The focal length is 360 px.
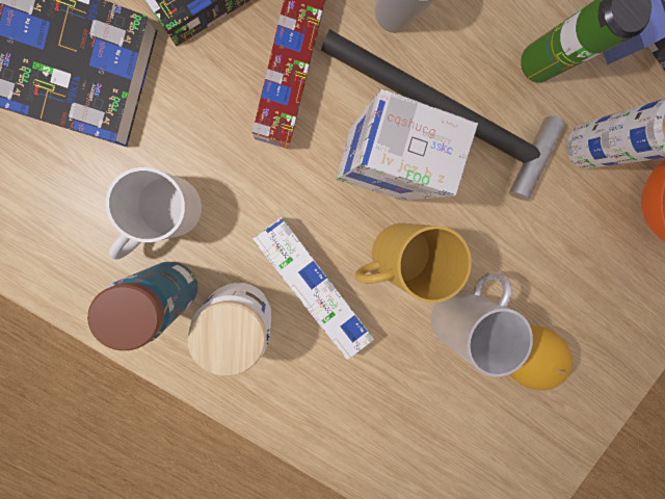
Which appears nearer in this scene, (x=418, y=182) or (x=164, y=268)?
(x=418, y=182)

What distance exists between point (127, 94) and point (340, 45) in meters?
0.245

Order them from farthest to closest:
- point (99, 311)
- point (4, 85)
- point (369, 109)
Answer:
point (4, 85) → point (369, 109) → point (99, 311)

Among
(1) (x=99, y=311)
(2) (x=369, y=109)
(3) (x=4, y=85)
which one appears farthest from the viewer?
(3) (x=4, y=85)

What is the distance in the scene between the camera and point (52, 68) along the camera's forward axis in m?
0.381

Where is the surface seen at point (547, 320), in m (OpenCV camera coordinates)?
(0.314, 0.104, 0.529)

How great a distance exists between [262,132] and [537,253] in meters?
0.411

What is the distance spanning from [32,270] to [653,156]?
0.725m

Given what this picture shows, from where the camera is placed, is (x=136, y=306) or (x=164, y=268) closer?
(x=136, y=306)

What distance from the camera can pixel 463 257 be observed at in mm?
394

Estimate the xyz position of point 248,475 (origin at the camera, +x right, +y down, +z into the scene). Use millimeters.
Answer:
(-325, 879, 1408)

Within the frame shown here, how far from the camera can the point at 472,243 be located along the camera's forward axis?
19.71 inches

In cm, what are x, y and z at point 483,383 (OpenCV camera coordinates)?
(21.9, 19.4, 52.5)

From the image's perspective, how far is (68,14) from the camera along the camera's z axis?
14.89 inches

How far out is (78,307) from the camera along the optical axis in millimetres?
438

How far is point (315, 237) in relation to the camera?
1.541 feet

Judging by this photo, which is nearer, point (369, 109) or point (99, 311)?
point (99, 311)

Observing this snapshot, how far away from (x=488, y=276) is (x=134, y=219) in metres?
0.432

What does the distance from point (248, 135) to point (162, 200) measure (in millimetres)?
130

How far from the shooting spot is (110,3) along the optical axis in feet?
1.256

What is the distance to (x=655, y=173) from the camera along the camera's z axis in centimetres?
48.6

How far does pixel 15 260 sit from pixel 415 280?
0.485 m

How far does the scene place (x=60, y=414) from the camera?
1288 millimetres
